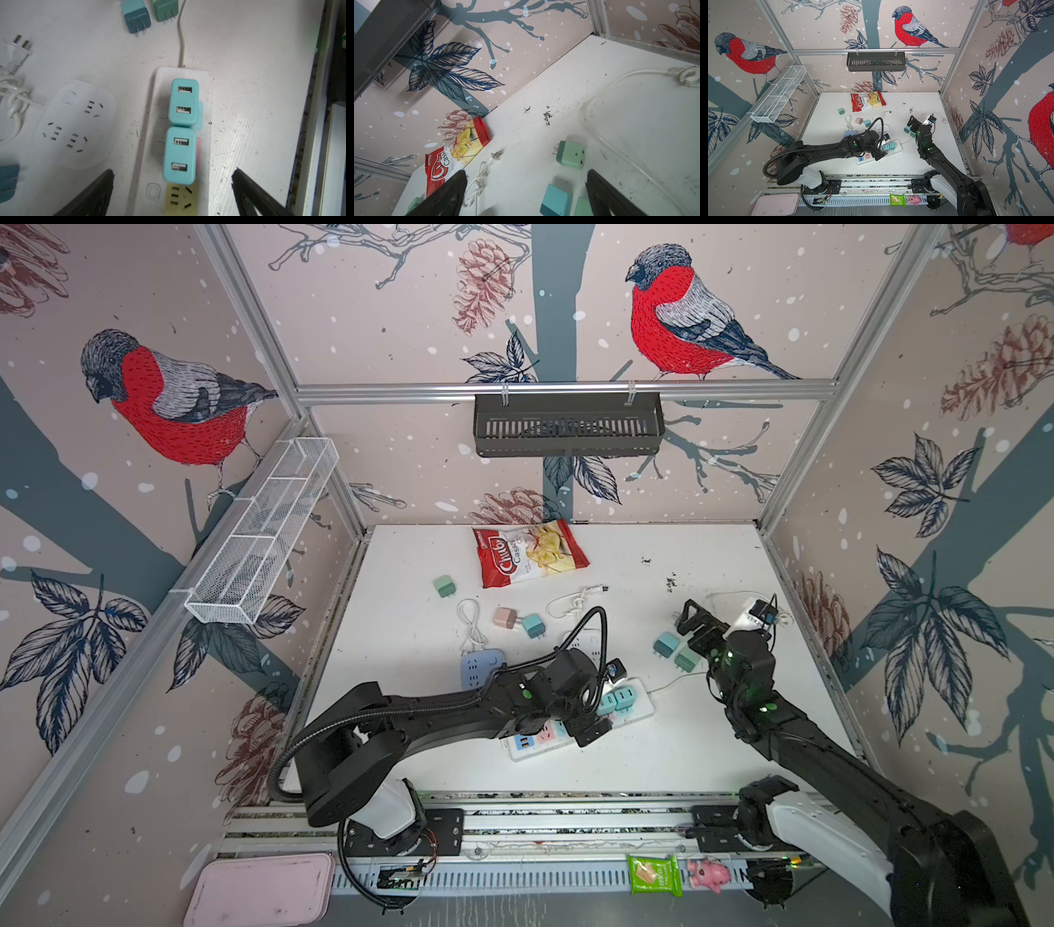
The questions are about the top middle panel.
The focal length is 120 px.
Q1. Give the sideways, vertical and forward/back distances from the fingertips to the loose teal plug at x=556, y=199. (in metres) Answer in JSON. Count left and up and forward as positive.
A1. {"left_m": -0.051, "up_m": -0.131, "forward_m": 0.051}

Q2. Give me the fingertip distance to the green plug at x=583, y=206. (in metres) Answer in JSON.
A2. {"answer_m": 0.146}

